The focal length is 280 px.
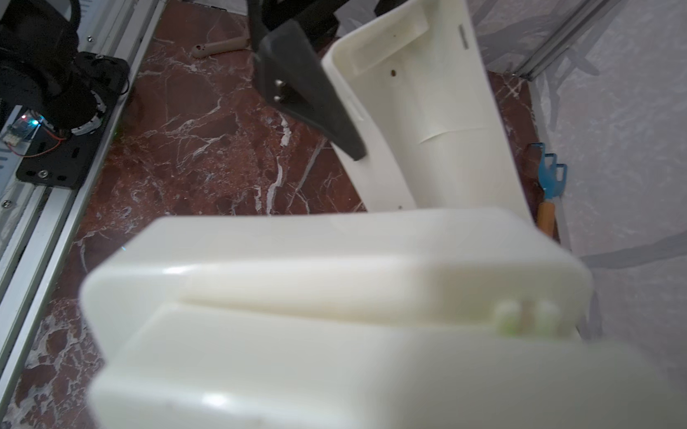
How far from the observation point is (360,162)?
175 mm

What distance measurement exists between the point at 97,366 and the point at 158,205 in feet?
0.591

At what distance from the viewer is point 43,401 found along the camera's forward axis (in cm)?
27.6

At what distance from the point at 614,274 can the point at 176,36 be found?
0.773 metres

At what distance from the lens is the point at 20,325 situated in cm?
29.3

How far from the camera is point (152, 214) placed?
0.354m

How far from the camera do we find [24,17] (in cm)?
24.0

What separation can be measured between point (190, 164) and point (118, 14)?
11.32 inches

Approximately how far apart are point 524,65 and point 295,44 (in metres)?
0.668

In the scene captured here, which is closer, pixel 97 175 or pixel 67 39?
pixel 67 39

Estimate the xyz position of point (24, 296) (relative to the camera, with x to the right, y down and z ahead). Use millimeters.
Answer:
(-363, 87, 296)

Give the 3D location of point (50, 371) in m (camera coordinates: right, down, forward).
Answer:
(-0.315, 0.158, 0.284)

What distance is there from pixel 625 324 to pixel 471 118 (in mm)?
434

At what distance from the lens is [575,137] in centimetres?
52.5

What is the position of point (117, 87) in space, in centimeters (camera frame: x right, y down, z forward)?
(-33.3, -17.5, 38.6)

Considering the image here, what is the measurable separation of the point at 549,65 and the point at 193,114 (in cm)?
69.1

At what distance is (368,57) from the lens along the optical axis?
0.163 m

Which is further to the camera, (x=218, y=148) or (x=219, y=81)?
(x=219, y=81)

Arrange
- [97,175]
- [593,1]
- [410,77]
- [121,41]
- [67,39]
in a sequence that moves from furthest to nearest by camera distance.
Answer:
[593,1] > [121,41] > [97,175] > [67,39] > [410,77]

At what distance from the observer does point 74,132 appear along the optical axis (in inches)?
13.50

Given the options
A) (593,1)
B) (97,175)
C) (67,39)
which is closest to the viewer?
(67,39)

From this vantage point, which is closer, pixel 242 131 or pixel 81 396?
pixel 81 396

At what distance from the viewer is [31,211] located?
32.2 cm
